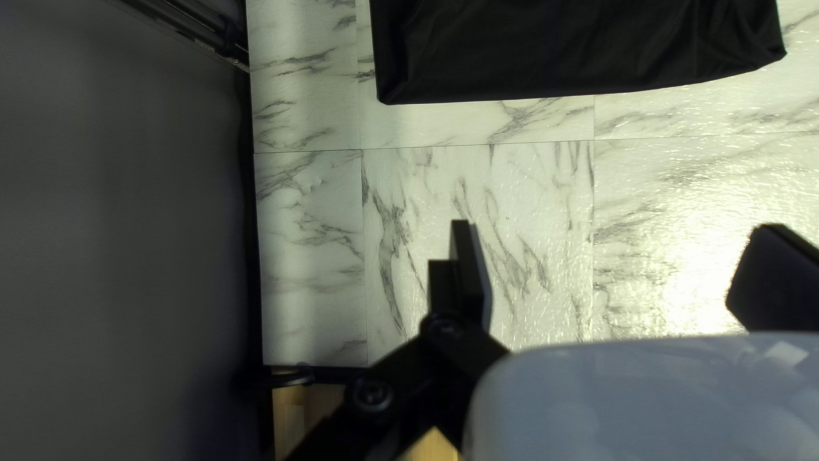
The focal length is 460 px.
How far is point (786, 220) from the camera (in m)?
0.567
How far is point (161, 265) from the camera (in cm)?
51.5
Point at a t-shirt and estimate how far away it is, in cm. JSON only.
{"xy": [563, 43], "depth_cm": 58.3}
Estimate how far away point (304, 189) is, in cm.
65.2
